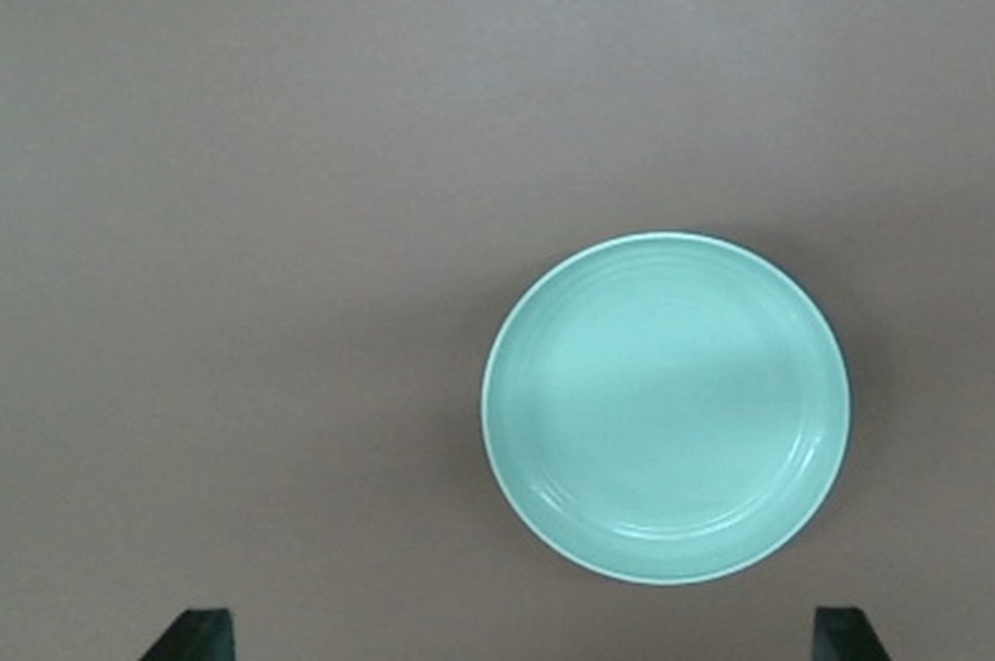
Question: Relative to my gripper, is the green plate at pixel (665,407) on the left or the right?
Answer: right

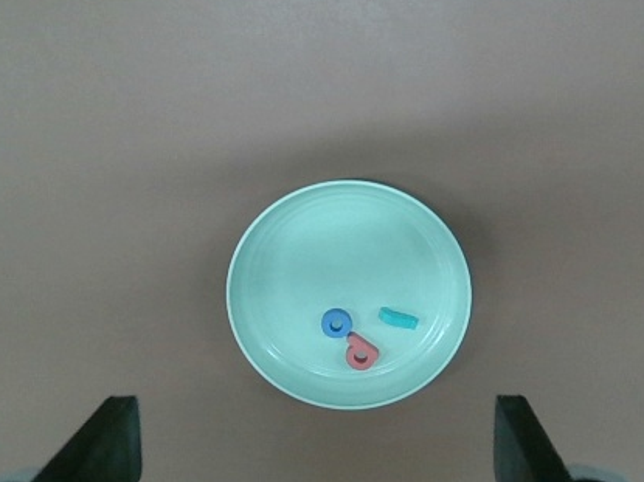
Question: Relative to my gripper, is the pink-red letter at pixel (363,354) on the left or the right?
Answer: right

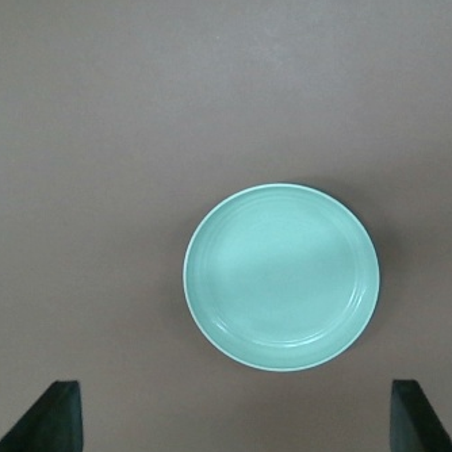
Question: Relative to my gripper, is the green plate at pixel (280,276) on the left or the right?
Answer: right

